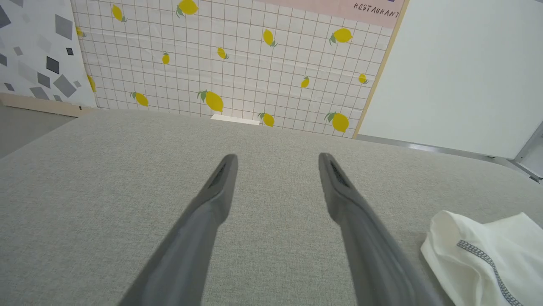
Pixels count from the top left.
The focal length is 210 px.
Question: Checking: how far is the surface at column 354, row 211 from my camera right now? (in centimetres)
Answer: The surface at column 354, row 211 sits about 8.1 centimetres away.

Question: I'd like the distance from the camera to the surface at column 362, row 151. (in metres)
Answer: 0.421 metres or so.

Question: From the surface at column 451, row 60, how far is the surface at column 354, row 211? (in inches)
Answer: Estimated: 51.5 inches.

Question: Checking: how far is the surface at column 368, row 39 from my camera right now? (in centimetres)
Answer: About 79.9 centimetres.

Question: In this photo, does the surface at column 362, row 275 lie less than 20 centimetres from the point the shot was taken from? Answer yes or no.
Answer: yes

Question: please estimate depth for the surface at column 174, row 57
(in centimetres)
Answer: 86.4 centimetres, roughly.

